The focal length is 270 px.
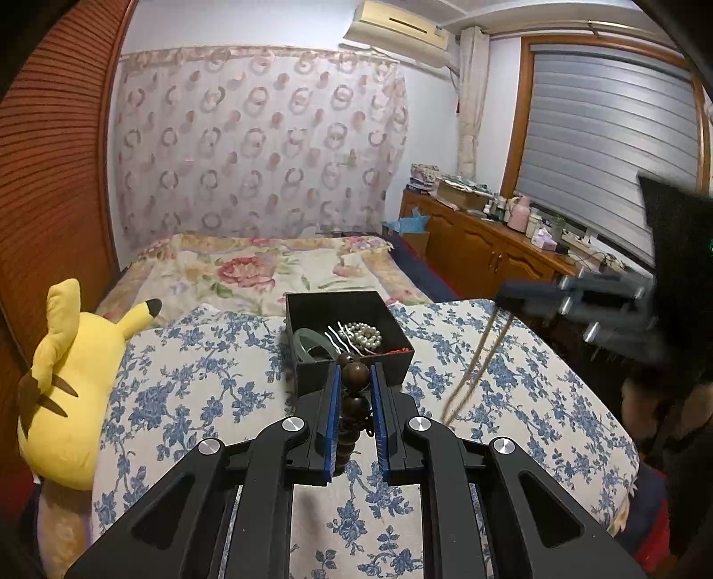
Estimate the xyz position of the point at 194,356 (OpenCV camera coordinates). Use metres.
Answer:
(-0.209, 0.068, 0.304)

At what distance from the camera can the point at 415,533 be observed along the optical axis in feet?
0.550

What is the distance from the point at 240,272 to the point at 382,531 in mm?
1096

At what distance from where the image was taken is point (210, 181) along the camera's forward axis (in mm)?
1646

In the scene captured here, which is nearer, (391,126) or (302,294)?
(302,294)

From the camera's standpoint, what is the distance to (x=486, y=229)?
4.987 ft

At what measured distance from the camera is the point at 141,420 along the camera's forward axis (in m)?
0.206

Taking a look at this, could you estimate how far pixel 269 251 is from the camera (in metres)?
1.276

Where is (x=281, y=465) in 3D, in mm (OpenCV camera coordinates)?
(-20, 43, 62)

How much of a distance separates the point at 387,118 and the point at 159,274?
6.425 feet

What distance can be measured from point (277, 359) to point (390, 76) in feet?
7.620

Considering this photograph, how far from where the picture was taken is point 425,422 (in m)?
0.078

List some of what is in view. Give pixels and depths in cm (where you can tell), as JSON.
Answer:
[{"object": "bedspread", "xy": [187, 383], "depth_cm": 26.6}, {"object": "dark bead bracelet", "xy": [354, 392]}]

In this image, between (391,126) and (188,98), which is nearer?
(188,98)

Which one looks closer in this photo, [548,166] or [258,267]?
[258,267]

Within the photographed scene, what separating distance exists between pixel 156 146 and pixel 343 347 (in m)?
2.072

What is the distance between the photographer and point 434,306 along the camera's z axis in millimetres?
486

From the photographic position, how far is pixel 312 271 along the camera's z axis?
117.6 centimetres
